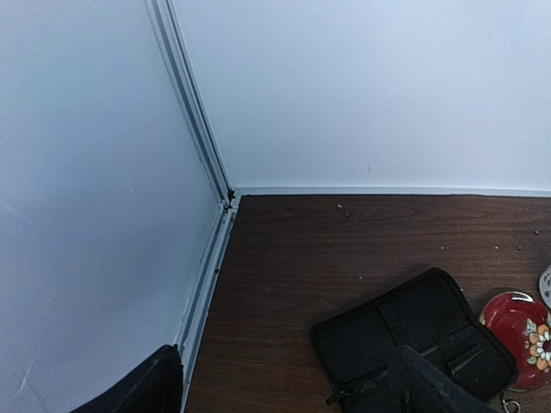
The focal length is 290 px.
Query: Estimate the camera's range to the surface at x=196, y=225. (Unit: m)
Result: About 0.527 m
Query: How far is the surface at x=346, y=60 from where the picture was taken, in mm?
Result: About 404 mm
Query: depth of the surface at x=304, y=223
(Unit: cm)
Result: About 53.1 cm
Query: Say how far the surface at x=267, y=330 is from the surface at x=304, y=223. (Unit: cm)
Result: About 21.2 cm
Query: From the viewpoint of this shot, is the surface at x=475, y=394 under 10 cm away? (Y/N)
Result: N
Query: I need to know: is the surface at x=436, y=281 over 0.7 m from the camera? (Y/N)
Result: N
